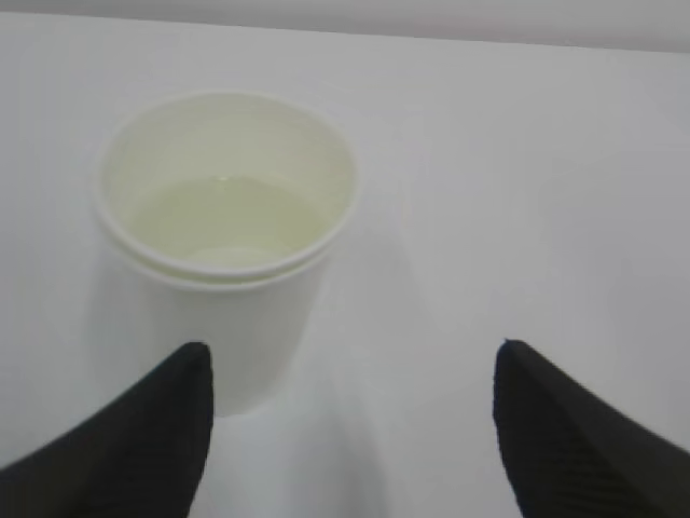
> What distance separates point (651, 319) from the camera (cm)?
24.5 cm
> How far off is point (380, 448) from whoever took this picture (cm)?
18.0 cm
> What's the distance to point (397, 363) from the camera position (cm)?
20.4 cm
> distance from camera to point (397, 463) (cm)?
17.7 cm
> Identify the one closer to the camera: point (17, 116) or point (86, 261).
point (86, 261)
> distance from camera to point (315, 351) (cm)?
20.3 cm
